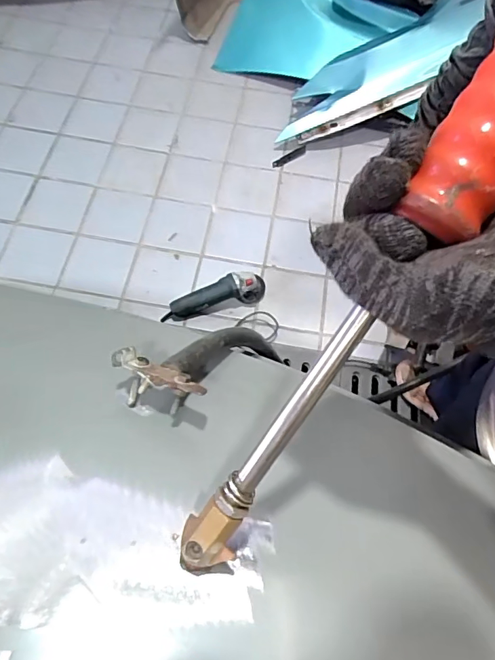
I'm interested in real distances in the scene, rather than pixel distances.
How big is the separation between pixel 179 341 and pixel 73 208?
63.3 centimetres

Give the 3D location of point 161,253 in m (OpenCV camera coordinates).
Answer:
(-0.280, -0.247, 1.515)

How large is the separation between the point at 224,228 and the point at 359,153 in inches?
26.47

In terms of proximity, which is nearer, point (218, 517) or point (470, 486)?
point (218, 517)

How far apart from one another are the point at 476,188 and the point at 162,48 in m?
1.970

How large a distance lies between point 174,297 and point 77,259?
13.05 inches

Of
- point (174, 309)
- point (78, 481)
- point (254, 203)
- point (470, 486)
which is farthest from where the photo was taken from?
point (254, 203)

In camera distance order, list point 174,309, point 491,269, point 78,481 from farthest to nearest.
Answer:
1. point 174,309
2. point 78,481
3. point 491,269

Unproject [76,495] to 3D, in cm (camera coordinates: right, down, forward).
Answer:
(-12.2, 11.8, 33.5)

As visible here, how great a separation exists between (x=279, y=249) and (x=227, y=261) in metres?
0.176

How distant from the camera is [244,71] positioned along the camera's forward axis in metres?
1.759

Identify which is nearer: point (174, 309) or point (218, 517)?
point (218, 517)

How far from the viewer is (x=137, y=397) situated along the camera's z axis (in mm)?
389

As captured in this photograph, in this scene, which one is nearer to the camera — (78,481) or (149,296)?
(78,481)

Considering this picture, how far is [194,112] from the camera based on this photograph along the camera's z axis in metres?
1.684

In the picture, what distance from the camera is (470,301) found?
21.8cm

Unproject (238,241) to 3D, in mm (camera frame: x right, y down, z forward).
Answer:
(-31, -295, 1564)

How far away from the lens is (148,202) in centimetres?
163.1

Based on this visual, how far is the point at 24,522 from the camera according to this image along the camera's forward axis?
0.317 m

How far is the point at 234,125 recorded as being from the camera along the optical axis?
66.35 inches

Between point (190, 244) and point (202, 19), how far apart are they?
1153 millimetres

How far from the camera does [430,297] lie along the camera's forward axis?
22.2 cm

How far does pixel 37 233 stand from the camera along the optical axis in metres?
1.465
